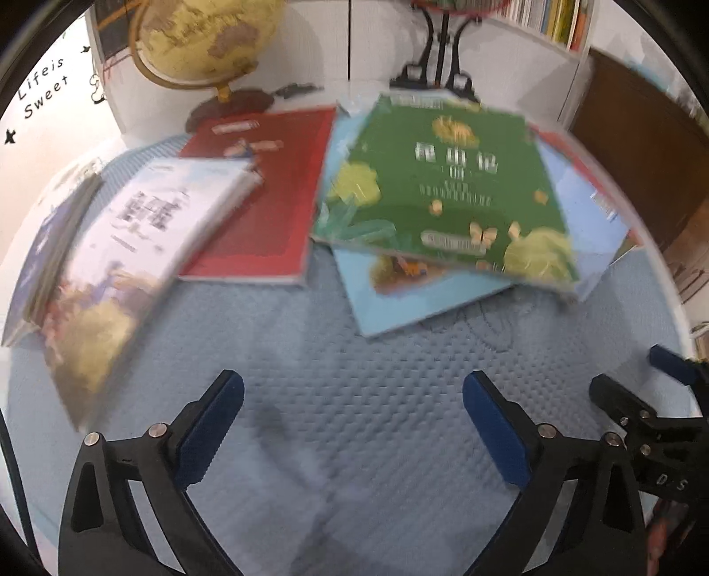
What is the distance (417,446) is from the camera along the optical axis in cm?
11.3

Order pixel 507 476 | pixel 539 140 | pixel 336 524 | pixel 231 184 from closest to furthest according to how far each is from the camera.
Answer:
pixel 507 476, pixel 336 524, pixel 231 184, pixel 539 140

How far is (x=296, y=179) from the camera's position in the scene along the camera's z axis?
187mm

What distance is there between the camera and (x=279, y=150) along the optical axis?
21.0 cm

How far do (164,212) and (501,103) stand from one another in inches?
22.62

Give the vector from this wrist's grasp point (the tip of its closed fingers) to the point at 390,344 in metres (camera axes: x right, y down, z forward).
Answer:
(0.020, -0.010, 0.006)

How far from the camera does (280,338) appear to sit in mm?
137

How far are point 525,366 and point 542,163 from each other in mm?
175

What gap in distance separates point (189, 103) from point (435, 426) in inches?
23.76

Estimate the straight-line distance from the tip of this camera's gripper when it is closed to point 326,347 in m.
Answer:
0.016

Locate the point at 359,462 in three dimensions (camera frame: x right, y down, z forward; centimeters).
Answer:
(0.3, 7.7, 10.9)

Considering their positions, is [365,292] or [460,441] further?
[365,292]

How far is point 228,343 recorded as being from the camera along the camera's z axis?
0.134m

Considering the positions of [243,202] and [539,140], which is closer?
[243,202]

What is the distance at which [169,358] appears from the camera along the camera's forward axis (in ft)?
0.419

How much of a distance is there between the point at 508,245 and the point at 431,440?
0.387 feet

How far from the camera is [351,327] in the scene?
14.1cm

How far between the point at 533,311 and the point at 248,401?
0.173m

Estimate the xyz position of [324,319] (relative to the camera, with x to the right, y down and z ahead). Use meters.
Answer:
(-0.014, 0.012, 0.143)

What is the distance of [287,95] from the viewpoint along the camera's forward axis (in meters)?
0.333

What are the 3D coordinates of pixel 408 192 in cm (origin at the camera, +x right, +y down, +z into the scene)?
(3.8, -6.9, 17.0)

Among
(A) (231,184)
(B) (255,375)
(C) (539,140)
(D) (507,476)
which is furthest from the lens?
(C) (539,140)

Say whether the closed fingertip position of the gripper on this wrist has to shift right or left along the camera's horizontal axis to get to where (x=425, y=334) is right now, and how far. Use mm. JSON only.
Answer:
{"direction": "right", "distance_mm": 39}

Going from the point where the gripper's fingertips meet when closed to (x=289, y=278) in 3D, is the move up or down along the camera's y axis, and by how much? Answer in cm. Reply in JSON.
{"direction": "up", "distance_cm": 4.4}

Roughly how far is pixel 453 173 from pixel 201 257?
0.184 meters

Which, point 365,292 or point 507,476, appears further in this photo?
point 365,292

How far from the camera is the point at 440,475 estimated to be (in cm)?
10.5
